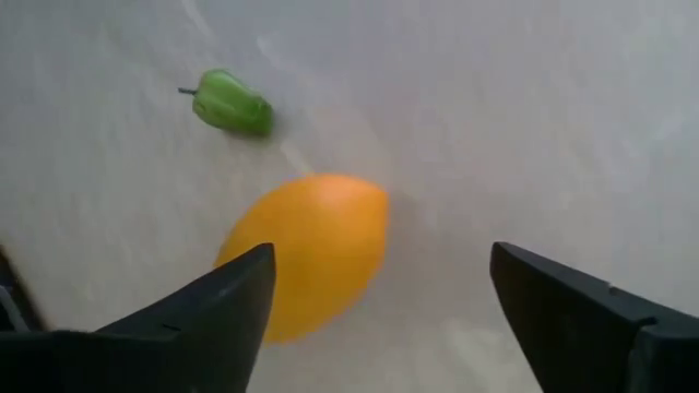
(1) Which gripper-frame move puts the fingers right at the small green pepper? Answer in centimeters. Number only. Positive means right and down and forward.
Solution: [-6.9, -3.8, 7.1]
